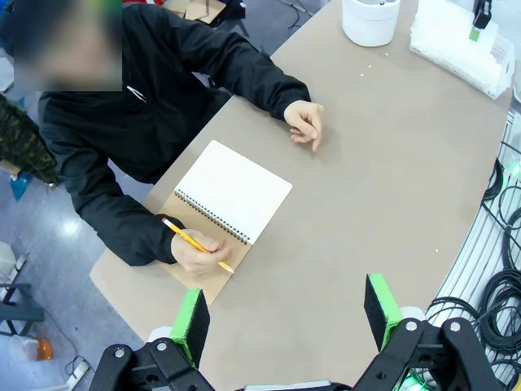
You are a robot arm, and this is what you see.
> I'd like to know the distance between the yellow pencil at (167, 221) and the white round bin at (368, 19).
24.6 in
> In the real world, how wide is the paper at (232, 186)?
5.2 in
